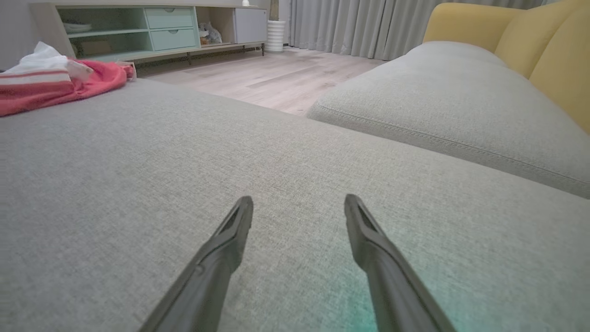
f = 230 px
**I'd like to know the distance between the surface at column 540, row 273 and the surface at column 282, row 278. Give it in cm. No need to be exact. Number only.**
14

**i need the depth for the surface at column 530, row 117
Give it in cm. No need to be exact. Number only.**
40

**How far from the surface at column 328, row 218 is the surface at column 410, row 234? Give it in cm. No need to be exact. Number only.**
5

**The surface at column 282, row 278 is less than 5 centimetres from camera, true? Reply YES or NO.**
NO

